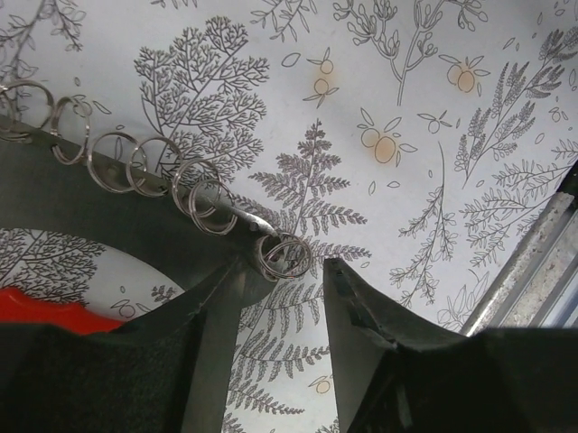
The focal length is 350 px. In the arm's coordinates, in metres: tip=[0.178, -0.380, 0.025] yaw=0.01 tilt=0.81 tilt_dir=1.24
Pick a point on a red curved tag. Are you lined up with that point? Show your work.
Red curved tag: at (19, 307)
Where the gripper would land if lowered straight down: (273, 258)
Offset right in the image ≈ -0.100 m
Offset up in the image ≈ -0.011 m
Image right, in the arm's axes = (cos(yaw), sin(yaw)) = (cos(0.01), sin(0.01)) = (1.000, 0.010)
Image up, in the arm's axes = (-sin(yaw), cos(yaw)) = (-0.010, 1.000)
Move = offset right * image right + offset up * image up = -0.100 * (1.000, 0.010) + (-0.011) * (-0.010, 1.000) = (-0.100, -0.012) m
Target = tip + move = (0.178, -0.380) + (-0.100, -0.012) = (0.078, -0.392) m
Length of the move = sqrt((-0.100)^2 + (-0.012)^2) = 0.101 m
Lined up (within 0.02 m)? 0.101 >= 0.02, so no
